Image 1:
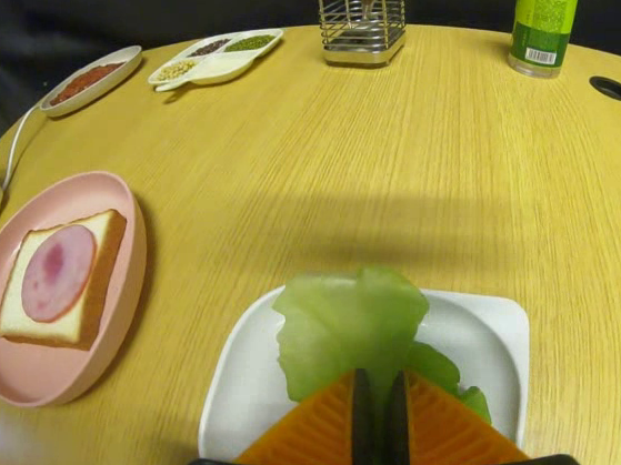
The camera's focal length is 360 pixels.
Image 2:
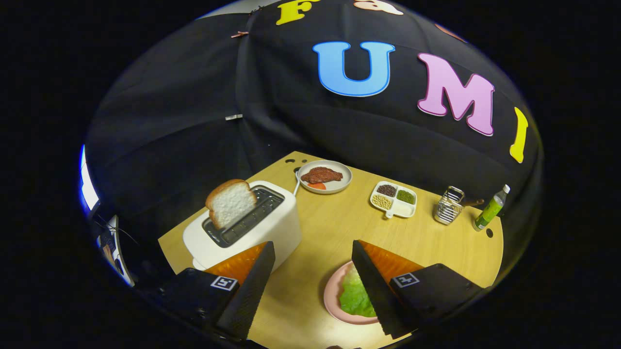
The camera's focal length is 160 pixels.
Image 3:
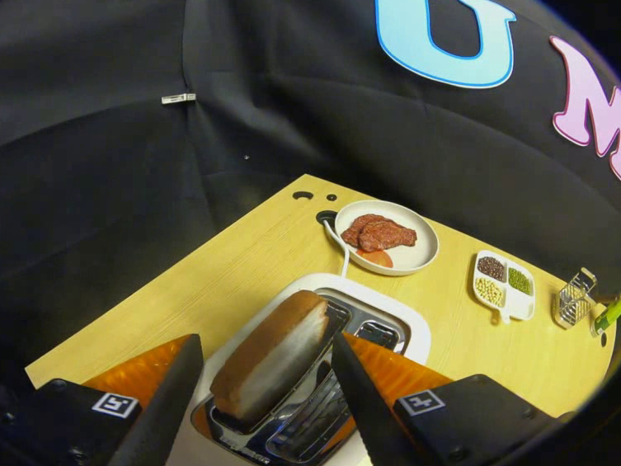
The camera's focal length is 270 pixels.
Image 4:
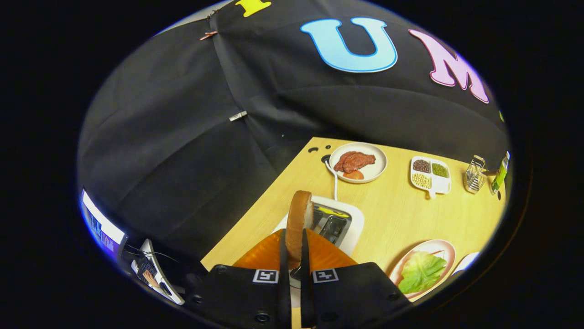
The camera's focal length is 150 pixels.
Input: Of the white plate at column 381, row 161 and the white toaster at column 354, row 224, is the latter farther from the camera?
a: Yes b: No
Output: b
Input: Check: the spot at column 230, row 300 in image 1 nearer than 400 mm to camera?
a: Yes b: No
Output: a
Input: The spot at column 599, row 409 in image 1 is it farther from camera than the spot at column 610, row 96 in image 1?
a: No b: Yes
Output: a
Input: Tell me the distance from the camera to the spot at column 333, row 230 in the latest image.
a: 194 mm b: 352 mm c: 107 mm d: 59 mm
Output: a
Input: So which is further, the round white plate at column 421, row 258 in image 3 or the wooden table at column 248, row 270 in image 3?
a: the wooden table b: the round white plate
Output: b
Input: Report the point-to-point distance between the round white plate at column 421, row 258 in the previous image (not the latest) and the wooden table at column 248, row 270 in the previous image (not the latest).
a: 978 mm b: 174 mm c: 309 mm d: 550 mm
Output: c
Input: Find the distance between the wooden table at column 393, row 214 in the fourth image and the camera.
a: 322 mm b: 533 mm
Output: a
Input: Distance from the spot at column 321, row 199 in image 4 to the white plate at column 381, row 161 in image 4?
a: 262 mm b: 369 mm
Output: b
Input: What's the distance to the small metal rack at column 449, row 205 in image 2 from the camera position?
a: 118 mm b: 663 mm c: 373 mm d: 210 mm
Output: c
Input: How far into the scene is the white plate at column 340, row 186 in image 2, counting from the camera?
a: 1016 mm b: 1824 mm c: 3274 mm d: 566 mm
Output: d
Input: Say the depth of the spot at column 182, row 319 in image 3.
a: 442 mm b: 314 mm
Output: b
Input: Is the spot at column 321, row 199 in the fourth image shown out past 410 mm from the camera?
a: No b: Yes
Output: a
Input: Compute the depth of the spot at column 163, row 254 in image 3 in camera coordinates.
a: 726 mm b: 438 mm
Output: a
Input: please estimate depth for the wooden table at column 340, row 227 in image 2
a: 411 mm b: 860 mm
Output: a
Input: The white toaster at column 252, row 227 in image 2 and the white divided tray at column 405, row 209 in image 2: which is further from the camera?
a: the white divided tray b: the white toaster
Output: a
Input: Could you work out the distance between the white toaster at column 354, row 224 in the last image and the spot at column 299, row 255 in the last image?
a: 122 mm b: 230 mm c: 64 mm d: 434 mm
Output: a
